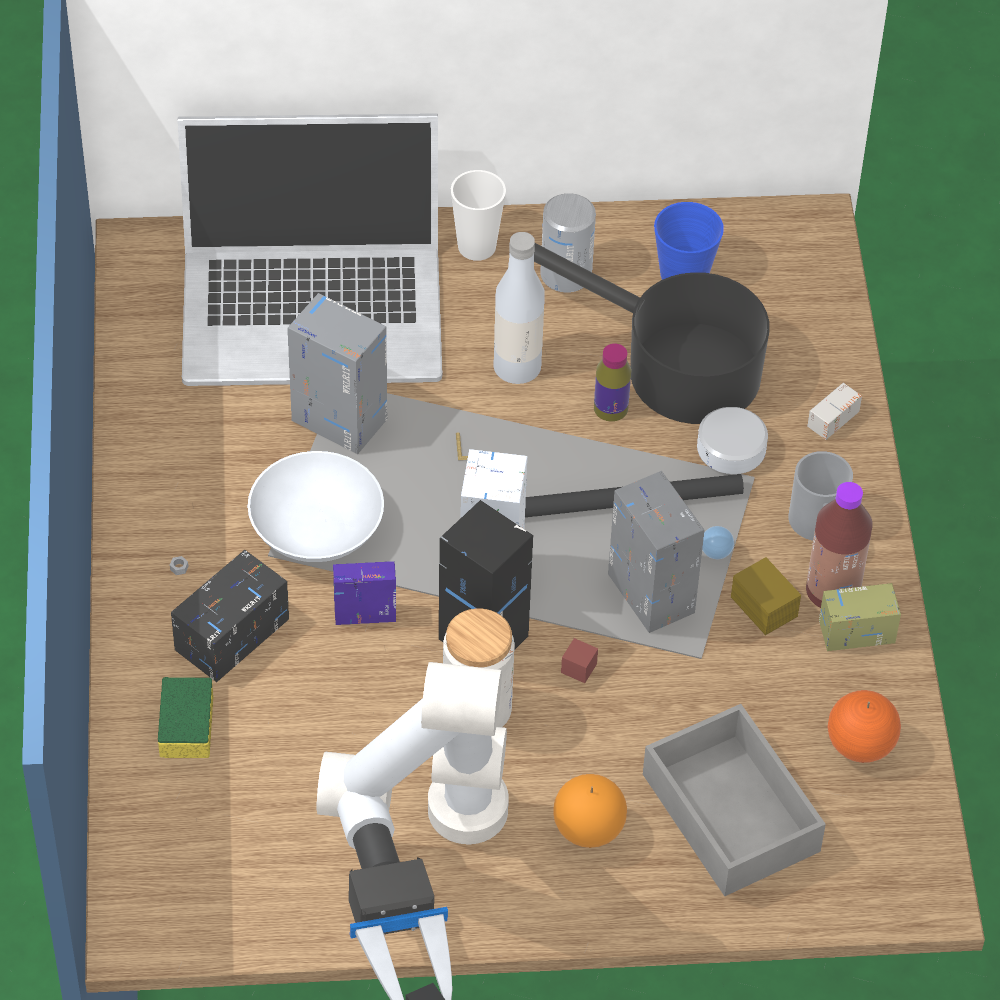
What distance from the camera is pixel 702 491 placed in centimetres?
395.2

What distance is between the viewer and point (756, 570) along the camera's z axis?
12.642 ft

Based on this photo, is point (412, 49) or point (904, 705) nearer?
point (904, 705)

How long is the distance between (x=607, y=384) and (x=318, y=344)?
36.7 cm

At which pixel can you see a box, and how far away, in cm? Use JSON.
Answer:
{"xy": [338, 373], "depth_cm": 390.0}

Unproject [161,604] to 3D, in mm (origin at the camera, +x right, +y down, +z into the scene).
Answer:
(-401, 124, 3859)

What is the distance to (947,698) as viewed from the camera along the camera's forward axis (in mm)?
4930

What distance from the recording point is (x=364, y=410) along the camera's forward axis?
3.955m

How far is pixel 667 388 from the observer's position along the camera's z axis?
400.6cm

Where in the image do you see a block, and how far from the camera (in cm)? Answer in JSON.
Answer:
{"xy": [765, 596], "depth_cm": 383.0}

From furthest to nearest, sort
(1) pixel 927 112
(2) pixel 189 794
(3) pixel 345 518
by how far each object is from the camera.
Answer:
(1) pixel 927 112 → (3) pixel 345 518 → (2) pixel 189 794

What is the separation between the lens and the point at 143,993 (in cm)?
459.1

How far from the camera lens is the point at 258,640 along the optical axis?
381.5 cm

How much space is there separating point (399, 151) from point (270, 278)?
0.770 feet

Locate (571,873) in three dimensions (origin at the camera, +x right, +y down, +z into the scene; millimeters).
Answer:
(80, 417, 3643)

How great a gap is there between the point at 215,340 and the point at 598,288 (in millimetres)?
486

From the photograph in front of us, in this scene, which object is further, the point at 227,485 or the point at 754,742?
the point at 227,485

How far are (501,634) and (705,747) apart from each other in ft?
0.924

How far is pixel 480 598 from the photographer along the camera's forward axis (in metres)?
3.701
